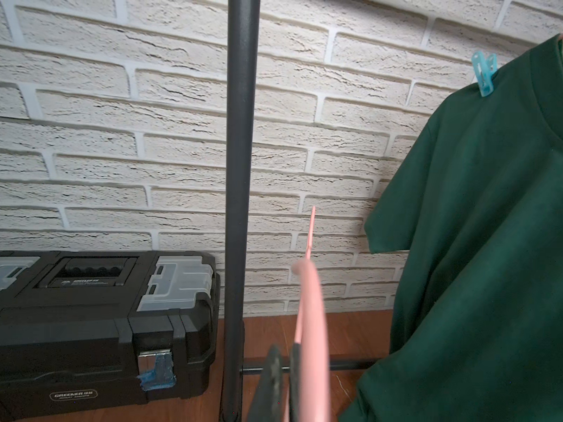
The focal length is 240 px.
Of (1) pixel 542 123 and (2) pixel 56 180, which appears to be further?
(2) pixel 56 180

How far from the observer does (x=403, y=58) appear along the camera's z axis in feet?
1.42

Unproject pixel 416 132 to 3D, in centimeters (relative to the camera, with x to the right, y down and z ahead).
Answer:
(28.6, -15.5, 49.9)

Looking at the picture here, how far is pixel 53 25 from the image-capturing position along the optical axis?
0.35m

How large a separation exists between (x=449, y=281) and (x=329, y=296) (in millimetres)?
368

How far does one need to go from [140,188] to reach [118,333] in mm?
240

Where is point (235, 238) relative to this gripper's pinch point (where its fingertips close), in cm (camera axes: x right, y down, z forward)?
(-4.7, -2.7, 13.8)

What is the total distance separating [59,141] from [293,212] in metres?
0.43

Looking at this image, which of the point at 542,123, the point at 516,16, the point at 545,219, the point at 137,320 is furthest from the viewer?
the point at 516,16

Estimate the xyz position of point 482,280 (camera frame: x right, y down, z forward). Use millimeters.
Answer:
(226, 74, 259)

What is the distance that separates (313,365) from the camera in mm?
71

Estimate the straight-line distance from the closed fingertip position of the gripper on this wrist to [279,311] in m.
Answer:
0.56

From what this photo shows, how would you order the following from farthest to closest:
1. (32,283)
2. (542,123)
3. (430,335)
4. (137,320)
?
(32,283) > (137,320) > (430,335) > (542,123)

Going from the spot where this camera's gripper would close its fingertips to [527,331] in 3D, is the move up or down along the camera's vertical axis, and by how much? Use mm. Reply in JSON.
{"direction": "down", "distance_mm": 53}

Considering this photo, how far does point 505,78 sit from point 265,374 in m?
0.40

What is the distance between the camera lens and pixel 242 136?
193 millimetres

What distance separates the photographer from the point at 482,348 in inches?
10.04

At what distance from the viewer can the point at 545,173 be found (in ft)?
0.74

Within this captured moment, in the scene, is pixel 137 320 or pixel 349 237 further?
pixel 349 237

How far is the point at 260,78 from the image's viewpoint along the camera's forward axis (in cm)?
41.2

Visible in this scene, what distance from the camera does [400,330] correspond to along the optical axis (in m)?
0.40

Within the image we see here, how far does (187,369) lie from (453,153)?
50.3 cm

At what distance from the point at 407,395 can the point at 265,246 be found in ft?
1.17

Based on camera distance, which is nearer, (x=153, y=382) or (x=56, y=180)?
(x=153, y=382)

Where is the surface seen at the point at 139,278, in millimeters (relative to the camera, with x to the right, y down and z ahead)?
(-241, 109, 407)

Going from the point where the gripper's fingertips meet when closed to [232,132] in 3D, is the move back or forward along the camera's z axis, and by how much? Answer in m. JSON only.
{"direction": "forward", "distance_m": 0.098}

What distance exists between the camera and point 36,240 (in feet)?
1.53
